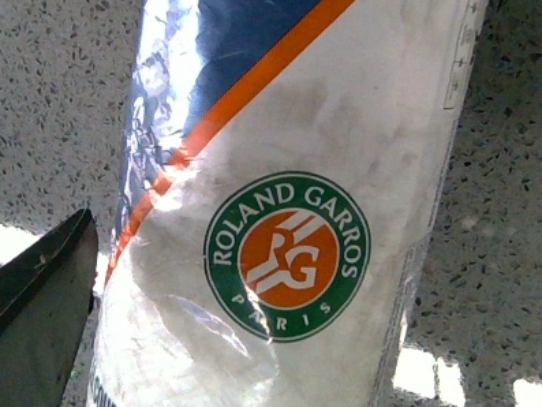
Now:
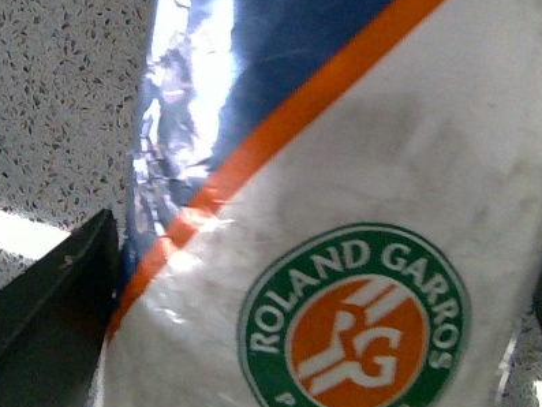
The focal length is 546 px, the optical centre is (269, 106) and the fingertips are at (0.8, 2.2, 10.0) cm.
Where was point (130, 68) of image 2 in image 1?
[129, 71]
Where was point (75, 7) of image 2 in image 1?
[82, 19]
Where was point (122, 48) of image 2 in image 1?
[122, 54]
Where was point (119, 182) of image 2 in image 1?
[120, 169]
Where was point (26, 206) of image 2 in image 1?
[38, 193]
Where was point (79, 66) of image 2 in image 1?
[86, 69]
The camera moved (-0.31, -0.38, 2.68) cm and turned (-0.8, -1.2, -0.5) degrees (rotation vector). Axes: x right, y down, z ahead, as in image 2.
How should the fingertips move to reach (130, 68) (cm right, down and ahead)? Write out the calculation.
Match in image 1: (129, 71)
Lens distortion: small
With the camera's turn undone = (129, 71) rotated by (0.8, 1.2, 0.5) degrees = (141, 62)
Parallax in x = 141 - 130 = 11 px
Pixels from centre = 141 - 269 = -128 px
Depth = (focal length × move right - pixels from centre × move ahead) / parallax = (546 × (-0.31) - (-128) × 2.68) / 11 = (-169.26 - (-343.04)) / 11 = 173.78 / 11 = 15.8 cm
Right of the camera = (x - centre x) × depth / focal length = (130 - 269) × 15.8 / 546 = -4.0 cm
Down from the camera = (y - centre y) × depth / focal length = (68 - 106) × 15.8 / 546 = -1.1 cm
Offset = (right, down, depth) - fingertips = (-4.0, -1.1, 15.8) - (0.8, 2.2, 10.0) = (-4.8, -3.3, 5.8) cm
If I closed now, would that point be between the fingertips? no
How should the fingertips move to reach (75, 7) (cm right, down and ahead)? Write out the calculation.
Match in image 1: (82, 19)
Lens distortion: small
With the camera's turn undone = (82, 19) rotated by (0.8, 1.2, 0.5) degrees = (95, 10)
Parallax in x = 95 - 75 = 20 px
Pixels from centre = 95 - 269 = -174 px
Depth = (focal length × move right - pixels from centre × move ahead) / parallax = (546 × (-0.31) - (-174) × 2.68) / 20 = (-169.26 - (-466.32)) / 20 = 297.06 / 20 = 14.9 cm
Right of the camera = (x - centre x) × depth / focal length = (75 - 269) × 14.9 / 546 = -5.3 cm
Down from the camera = (y - centre y) × depth / focal length = (7 - 106) × 14.9 / 546 = -2.7 cm
Offset = (right, down, depth) - fingertips = (-5.3, -2.7, 14.9) - (0.8, 2.2, 10.0) = (-6.1, -4.9, 4.9) cm
If I closed now, would that point be between the fingertips? no
